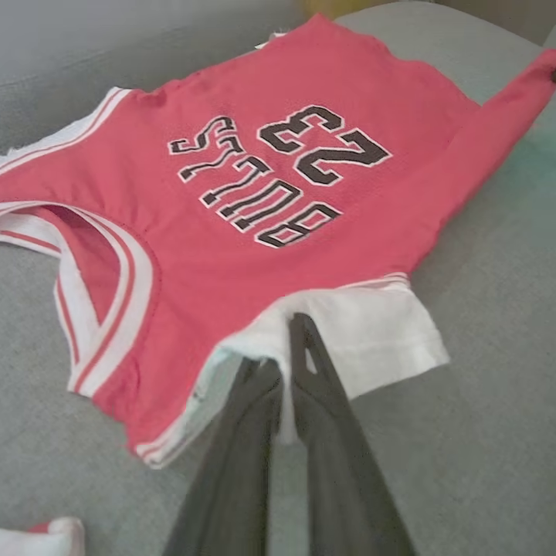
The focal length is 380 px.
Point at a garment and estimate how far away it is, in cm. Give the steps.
Position in the image: (252, 186)
Opposite edges: (58, 306), (517, 140)
Size in the image = √((517 − 58)² + (306 − 140)²) = 488 px
True size ≈ 34.8 cm
Distance = focal length × true size / size in the image = 380 × 34.8 / 488 = 27.1 cm
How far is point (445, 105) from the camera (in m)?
0.35
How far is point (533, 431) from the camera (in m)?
0.23
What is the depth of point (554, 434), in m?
0.24
